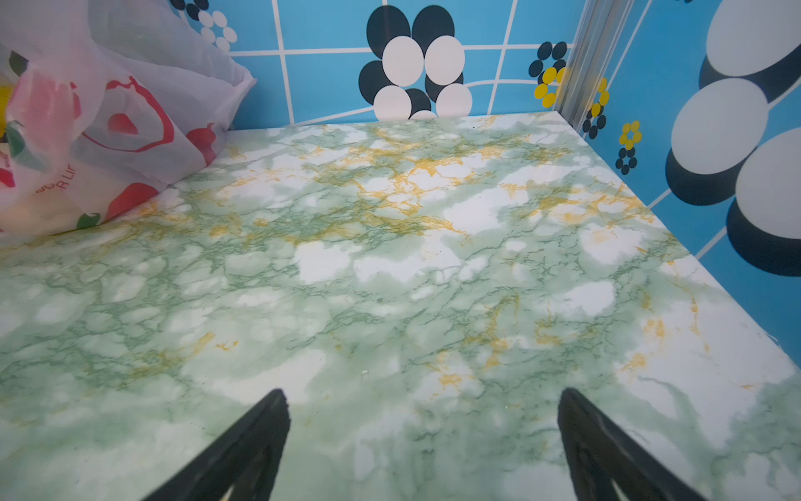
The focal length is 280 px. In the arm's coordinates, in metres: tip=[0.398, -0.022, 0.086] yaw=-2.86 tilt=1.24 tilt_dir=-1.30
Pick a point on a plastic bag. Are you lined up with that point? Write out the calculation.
Plastic bag: at (126, 98)
Going straight down, the gripper lands at: (414, 451)
Offset right in the picture ≈ -0.236 m
Offset up in the picture ≈ 0.203 m
Picture right, in the arm's axes = (cos(yaw), sin(yaw)) = (cos(-2.86), sin(-2.86)) = (-0.961, -0.278)
Picture up, in the arm's axes = (-sin(yaw), cos(yaw)) = (0.278, -0.961)
Move = offset right × picture right + offset up × picture up = -0.236 × (-0.961, -0.278) + 0.203 × (0.278, -0.961) = (0.283, -0.129) m
Target = tip + move = (0.398, -0.022) + (0.283, -0.129) = (0.681, -0.151) m
Distance to move = √(0.283² + (-0.129)²) = 0.311 m
Lined up (within 0.02 m)? 0.311 ≥ 0.02, so no
